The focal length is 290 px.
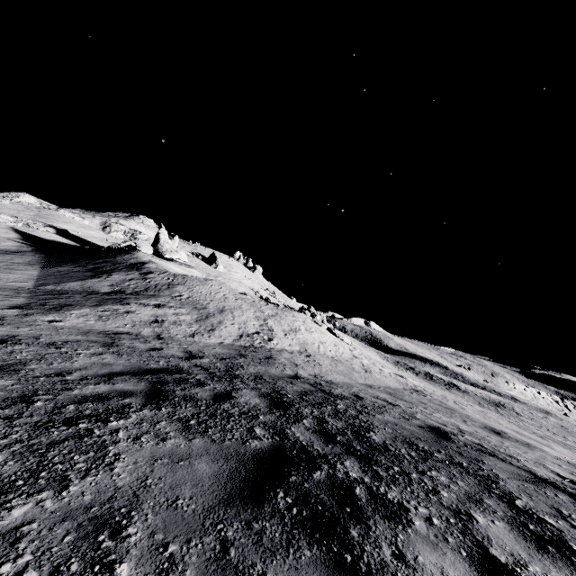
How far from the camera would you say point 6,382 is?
4039 millimetres

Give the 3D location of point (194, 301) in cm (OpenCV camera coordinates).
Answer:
(-531, 74, 1641)

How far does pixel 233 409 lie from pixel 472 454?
3779 mm

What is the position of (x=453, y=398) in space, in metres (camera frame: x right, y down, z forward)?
(9.49, 6.33, 16.55)

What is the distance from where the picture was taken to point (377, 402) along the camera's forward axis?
24.6 feet

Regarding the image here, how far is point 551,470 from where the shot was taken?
16.4ft

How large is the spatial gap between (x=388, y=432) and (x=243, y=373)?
13.3 feet

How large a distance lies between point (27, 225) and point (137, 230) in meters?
15.6

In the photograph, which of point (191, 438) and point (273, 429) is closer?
point (191, 438)

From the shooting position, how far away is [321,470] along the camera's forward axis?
3.10m

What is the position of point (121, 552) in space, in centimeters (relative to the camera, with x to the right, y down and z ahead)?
(-97, 154, 168)

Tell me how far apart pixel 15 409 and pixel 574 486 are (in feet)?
25.1

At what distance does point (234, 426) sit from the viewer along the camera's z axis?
3891mm

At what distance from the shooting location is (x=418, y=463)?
377 cm

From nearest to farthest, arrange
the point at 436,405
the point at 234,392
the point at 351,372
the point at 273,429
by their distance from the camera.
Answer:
the point at 273,429 < the point at 234,392 < the point at 436,405 < the point at 351,372

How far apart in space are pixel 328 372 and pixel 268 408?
7120mm

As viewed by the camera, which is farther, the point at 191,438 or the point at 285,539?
the point at 191,438

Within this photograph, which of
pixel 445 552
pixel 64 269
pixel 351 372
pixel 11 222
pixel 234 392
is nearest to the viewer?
pixel 445 552

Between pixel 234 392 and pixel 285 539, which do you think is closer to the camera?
pixel 285 539

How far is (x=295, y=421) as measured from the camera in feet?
14.9

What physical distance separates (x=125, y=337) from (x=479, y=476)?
911 centimetres

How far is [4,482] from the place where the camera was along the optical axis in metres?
2.07

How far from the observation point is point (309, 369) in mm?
10867
